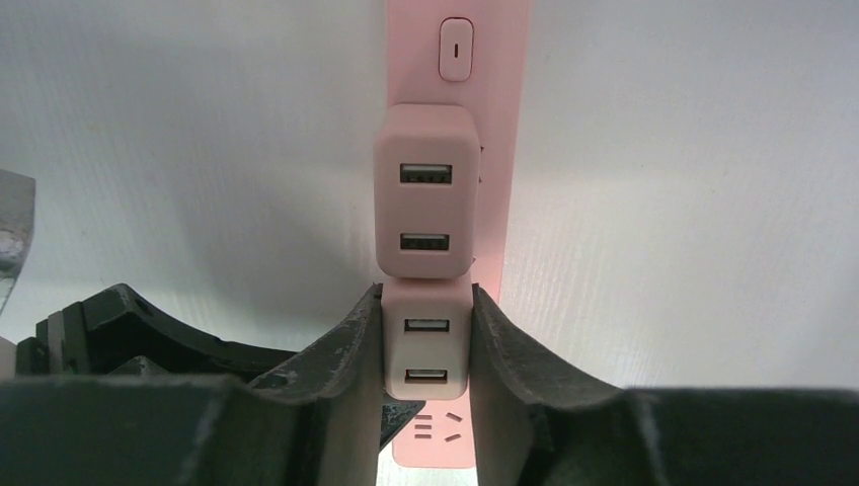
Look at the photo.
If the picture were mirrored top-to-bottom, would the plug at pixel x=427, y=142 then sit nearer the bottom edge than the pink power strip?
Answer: yes
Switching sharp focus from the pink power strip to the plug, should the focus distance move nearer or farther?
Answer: nearer
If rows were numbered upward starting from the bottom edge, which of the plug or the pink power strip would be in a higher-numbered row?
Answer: the plug
